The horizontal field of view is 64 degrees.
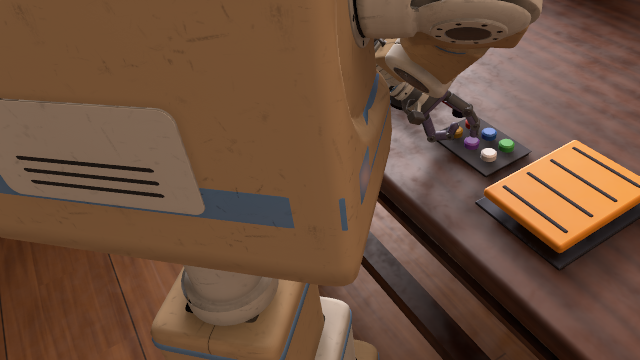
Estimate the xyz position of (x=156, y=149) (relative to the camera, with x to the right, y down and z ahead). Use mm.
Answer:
(-117, -22, 368)

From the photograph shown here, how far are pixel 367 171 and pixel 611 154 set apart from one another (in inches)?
28.80

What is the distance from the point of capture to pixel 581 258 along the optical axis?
0.783 meters

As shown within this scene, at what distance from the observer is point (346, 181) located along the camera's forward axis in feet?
1.166

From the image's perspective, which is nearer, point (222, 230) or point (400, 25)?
point (400, 25)

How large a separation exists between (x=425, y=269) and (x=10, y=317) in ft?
4.709

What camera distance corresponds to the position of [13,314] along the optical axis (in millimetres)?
1780

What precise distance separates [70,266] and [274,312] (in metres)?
1.535

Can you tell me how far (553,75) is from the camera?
1.155 meters

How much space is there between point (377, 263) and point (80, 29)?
4.069 ft

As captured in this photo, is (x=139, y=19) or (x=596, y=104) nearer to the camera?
(x=139, y=19)

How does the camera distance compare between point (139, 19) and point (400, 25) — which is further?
point (400, 25)

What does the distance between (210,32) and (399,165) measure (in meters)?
0.728

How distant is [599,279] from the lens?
2.468 feet

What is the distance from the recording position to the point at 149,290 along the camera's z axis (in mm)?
1792

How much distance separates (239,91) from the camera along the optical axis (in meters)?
0.317

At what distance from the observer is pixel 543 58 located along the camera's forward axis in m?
1.212

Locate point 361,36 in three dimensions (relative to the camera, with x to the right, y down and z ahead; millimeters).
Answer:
(32, -112, 401)

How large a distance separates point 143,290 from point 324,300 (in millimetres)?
1121

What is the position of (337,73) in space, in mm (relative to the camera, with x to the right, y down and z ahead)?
(10, -62, 301)

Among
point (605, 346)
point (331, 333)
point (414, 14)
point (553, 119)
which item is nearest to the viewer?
point (414, 14)

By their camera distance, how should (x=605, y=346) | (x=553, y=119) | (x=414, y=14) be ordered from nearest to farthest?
(x=414, y=14) < (x=605, y=346) < (x=553, y=119)

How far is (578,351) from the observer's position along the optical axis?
67.7 cm
